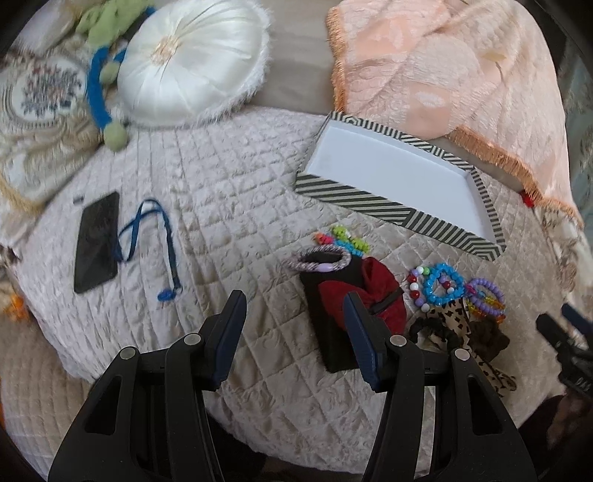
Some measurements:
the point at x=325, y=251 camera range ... 206 millimeters.
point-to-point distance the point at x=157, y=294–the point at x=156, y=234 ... 79 millimeters.
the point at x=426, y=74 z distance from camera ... 330 millimeters.
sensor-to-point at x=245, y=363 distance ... 173 millimeters.
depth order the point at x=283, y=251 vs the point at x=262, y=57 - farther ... The point at x=262, y=57.
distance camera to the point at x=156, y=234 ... 236 millimeters.
